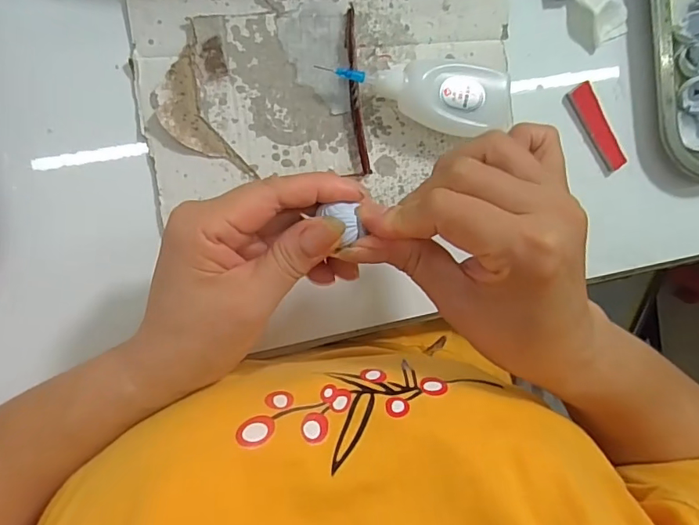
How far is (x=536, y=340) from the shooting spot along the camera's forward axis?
20.0cm

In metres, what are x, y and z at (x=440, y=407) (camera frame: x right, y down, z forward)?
(0.039, 0.062, 0.212)

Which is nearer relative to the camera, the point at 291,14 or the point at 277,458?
the point at 277,458

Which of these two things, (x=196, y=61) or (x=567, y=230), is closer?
(x=567, y=230)

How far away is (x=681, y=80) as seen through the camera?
1.082 feet

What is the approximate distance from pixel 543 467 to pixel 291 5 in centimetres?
27.6

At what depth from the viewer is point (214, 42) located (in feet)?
0.897

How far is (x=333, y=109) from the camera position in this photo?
0.293 meters

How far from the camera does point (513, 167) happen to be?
0.658ft

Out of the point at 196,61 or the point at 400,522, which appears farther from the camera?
the point at 196,61

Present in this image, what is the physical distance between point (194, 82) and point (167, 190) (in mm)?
66

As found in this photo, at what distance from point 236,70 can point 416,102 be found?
0.358 feet

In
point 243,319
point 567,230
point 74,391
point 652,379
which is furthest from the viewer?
point 652,379

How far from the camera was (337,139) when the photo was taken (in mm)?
295

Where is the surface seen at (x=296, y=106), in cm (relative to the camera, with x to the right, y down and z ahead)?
(-3.3, -9.6, 29.0)

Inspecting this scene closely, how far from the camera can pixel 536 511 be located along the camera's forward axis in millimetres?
190

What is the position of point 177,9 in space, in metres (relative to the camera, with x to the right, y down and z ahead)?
(-0.101, -0.148, 0.270)

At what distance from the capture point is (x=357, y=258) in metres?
0.213

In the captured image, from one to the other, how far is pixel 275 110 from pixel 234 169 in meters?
0.044

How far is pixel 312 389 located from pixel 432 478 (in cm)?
6.0

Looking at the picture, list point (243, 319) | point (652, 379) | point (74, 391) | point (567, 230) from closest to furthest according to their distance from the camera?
point (567, 230)
point (243, 319)
point (74, 391)
point (652, 379)

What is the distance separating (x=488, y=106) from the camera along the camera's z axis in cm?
28.5

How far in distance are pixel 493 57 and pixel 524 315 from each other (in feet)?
0.647
